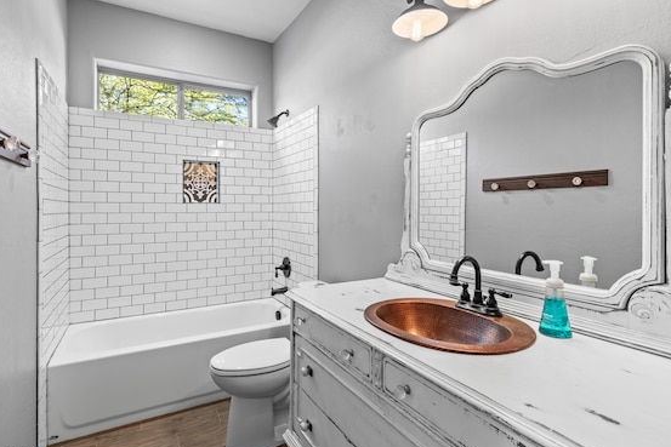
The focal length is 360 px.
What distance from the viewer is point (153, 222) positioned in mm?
3035

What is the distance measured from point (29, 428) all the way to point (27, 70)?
1687 mm

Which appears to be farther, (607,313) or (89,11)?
(89,11)

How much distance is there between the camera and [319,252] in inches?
104

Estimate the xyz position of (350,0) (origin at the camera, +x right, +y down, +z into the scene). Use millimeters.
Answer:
(91, -1399, 2245)

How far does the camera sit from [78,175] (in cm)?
277

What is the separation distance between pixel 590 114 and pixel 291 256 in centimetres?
239

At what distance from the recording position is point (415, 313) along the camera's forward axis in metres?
1.43

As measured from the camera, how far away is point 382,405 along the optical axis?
1.05 meters

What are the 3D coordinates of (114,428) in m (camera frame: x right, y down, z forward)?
(-1.34, 1.25, 2.24)

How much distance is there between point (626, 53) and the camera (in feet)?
3.31

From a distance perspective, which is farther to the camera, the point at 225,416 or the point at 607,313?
the point at 225,416

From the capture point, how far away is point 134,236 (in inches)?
117

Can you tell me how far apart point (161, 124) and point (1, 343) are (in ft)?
6.92

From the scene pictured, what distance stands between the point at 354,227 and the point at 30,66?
1.86 m

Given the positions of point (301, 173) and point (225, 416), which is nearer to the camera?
point (225, 416)

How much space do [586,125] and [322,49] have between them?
1.95 meters

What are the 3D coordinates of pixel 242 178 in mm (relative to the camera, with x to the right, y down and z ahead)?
(-862, -416, 3353)

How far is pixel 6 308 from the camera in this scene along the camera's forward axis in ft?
4.69

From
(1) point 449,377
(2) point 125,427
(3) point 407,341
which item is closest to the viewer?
(1) point 449,377

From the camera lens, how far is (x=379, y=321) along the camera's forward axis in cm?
119

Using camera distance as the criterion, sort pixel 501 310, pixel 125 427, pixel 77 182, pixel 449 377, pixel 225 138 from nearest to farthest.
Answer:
pixel 449 377
pixel 501 310
pixel 125 427
pixel 77 182
pixel 225 138

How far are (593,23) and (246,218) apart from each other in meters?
2.87
